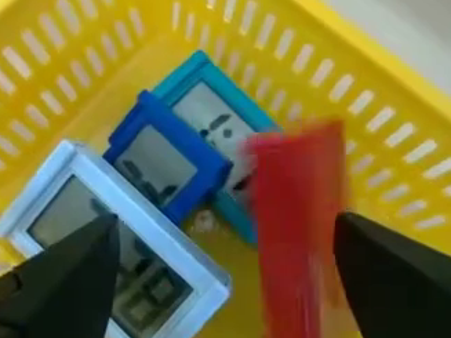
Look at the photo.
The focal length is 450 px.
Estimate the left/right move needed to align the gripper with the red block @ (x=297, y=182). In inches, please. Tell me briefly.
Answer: About 0.7 inches to the right.
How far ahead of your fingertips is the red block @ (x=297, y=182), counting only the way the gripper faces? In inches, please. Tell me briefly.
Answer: Estimated 0.4 inches.
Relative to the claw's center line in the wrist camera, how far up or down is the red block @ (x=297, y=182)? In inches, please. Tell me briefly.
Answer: Offset is 0.3 inches up.
